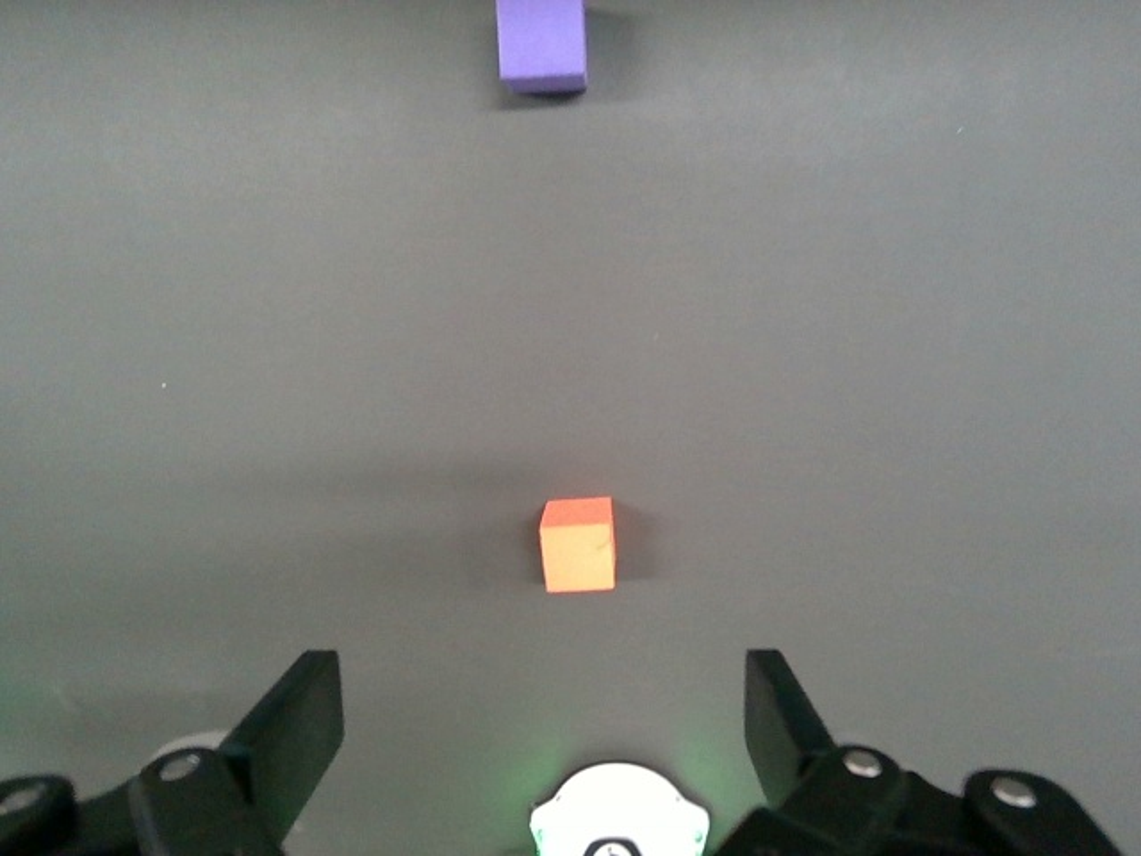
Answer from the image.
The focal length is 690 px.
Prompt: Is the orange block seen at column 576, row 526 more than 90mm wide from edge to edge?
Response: No.

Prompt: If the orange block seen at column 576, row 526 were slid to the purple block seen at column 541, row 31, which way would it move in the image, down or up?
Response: Up.

